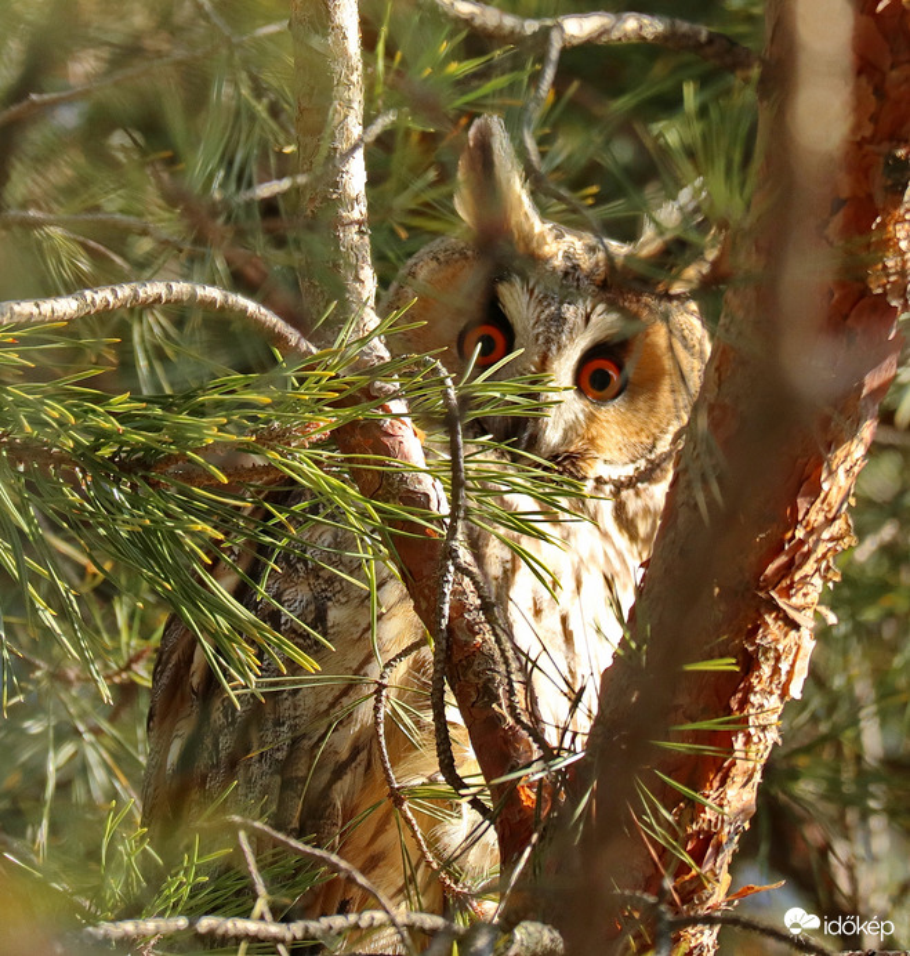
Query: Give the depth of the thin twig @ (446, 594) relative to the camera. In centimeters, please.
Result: 50.9 cm or so.
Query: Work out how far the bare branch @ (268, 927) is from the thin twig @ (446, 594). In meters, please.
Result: Close to 0.111 m.
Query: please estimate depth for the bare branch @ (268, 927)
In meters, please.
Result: Roughly 0.467 m from the viewpoint.
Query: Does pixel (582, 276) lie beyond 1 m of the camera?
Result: No
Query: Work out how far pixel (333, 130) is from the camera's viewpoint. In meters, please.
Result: 0.549 m or so.
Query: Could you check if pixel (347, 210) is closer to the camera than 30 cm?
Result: No
